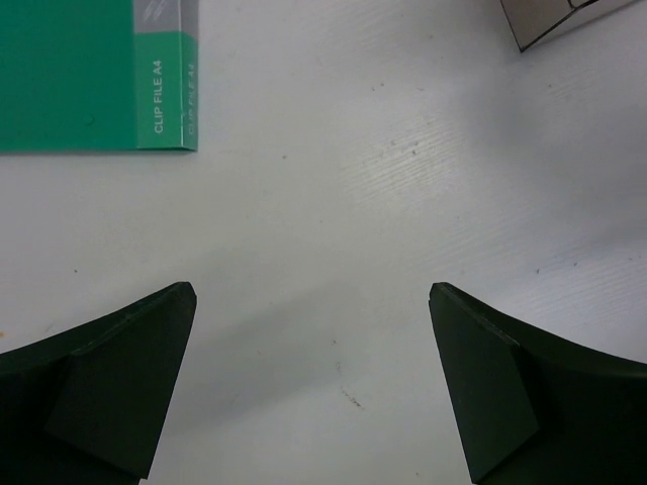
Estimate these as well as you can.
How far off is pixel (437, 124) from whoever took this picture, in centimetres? 30.6 centimetres
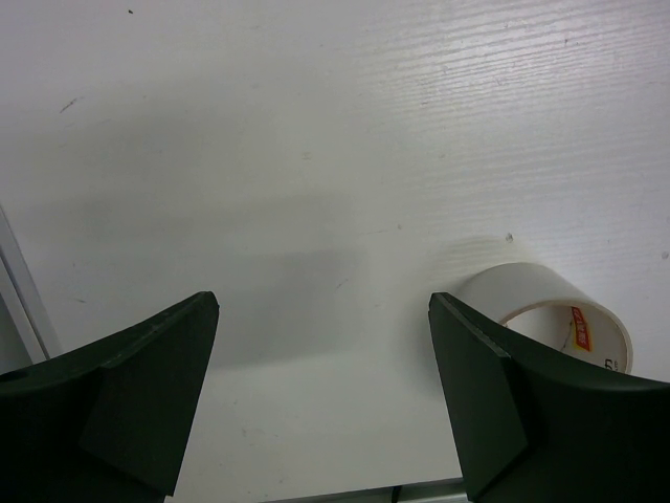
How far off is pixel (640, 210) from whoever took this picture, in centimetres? 21.7 centimetres
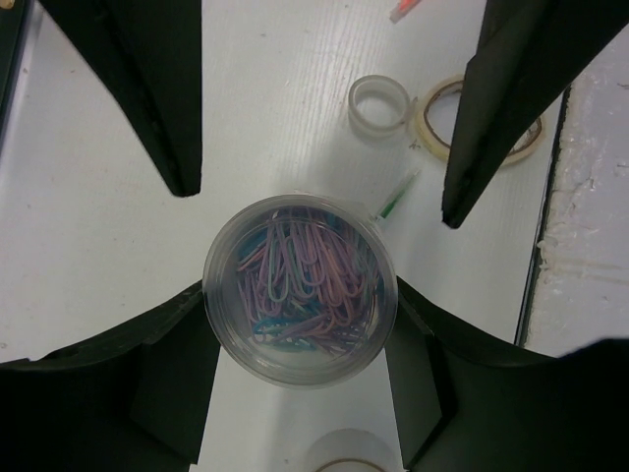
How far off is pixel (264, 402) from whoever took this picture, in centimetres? 33.6 centimetres
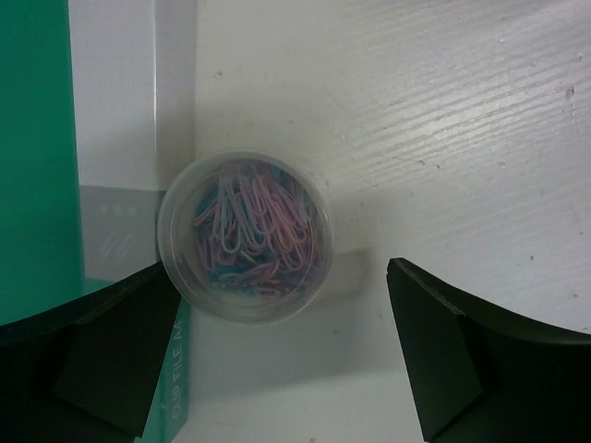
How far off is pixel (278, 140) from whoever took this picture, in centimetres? 15.5 centimetres
